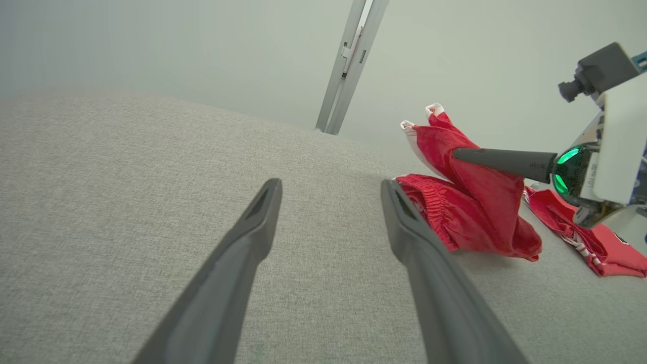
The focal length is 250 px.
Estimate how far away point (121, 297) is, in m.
0.157
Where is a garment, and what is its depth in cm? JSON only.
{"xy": [468, 203], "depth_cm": 25.9}
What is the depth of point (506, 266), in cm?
29.5
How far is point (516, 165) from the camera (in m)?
0.212
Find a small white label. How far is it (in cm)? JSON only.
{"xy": [587, 193], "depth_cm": 17.6}
